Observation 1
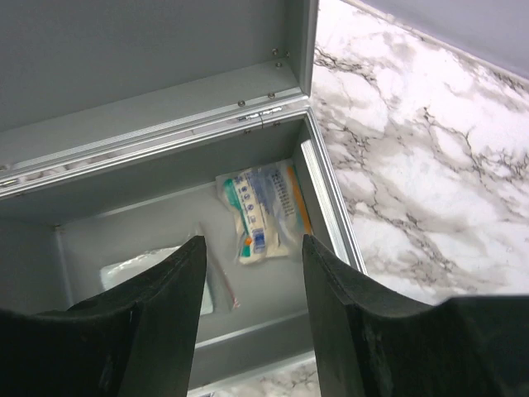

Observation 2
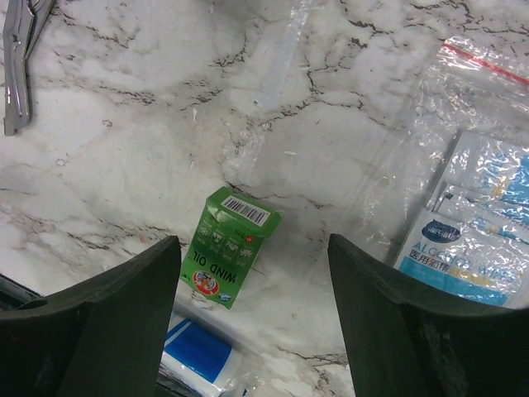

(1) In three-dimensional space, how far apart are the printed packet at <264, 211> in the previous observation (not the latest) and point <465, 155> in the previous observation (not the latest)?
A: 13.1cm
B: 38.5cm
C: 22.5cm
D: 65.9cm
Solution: C: 22.5cm
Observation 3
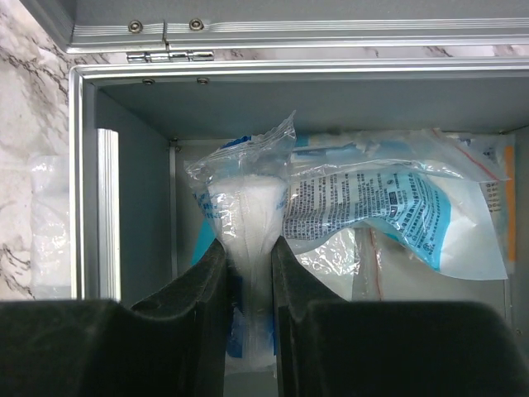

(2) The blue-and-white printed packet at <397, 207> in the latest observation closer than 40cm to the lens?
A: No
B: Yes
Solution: B: Yes
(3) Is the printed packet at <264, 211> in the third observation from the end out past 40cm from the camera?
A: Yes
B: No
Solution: B: No
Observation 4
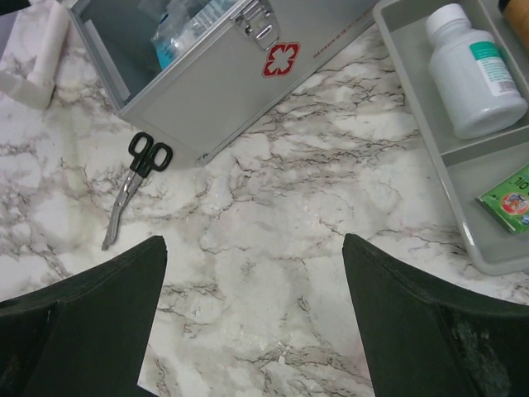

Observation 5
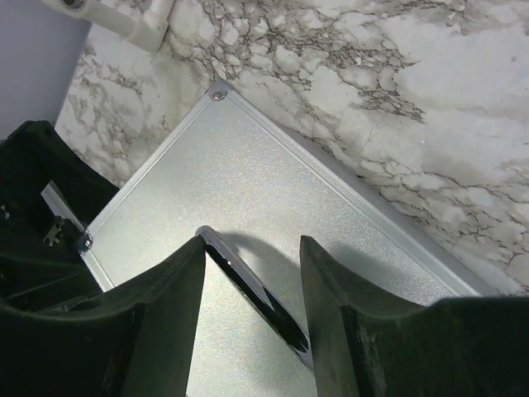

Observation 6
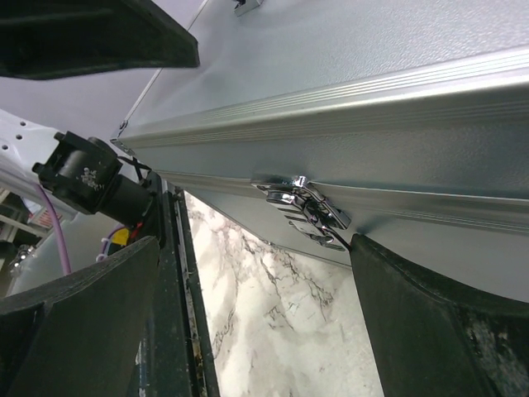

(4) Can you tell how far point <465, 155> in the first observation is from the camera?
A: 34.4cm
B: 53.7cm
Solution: A: 34.4cm
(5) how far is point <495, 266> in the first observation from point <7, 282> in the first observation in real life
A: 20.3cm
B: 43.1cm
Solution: B: 43.1cm
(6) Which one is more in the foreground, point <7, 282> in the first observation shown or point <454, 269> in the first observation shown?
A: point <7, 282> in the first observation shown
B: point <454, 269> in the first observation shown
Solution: A: point <7, 282> in the first observation shown
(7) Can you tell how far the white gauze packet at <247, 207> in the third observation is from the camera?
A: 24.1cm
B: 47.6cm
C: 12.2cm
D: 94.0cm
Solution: C: 12.2cm
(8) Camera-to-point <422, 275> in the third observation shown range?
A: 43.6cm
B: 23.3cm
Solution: B: 23.3cm
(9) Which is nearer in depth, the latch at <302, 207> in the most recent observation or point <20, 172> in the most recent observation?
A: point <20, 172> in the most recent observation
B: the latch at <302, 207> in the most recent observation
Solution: B: the latch at <302, 207> in the most recent observation
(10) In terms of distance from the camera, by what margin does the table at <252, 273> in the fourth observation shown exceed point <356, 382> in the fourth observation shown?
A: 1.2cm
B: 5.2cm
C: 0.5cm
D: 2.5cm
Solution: B: 5.2cm
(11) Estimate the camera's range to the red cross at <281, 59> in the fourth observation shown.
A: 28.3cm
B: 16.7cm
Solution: A: 28.3cm
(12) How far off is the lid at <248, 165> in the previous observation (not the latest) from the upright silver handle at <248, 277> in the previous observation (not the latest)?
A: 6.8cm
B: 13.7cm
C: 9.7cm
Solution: A: 6.8cm
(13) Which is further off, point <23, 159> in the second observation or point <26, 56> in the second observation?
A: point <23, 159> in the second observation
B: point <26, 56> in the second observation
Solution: A: point <23, 159> in the second observation
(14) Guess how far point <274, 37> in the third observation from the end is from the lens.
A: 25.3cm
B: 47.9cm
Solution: A: 25.3cm
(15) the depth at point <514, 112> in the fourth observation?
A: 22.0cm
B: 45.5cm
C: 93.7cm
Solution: A: 22.0cm
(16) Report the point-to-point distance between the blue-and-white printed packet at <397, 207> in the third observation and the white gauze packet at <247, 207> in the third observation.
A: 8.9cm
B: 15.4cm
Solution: A: 8.9cm
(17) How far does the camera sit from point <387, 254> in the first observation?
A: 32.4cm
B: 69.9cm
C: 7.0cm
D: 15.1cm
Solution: A: 32.4cm
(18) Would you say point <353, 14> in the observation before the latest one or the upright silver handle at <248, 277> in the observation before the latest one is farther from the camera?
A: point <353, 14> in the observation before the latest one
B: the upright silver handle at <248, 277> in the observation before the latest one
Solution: A: point <353, 14> in the observation before the latest one
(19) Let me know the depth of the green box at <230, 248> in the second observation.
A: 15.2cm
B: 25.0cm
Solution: A: 15.2cm
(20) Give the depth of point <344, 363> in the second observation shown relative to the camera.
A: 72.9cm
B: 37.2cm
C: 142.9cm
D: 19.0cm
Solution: D: 19.0cm
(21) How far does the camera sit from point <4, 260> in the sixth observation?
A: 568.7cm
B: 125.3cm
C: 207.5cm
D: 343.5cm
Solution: C: 207.5cm
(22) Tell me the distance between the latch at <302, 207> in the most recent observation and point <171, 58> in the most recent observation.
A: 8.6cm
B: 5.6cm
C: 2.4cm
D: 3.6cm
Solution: A: 8.6cm
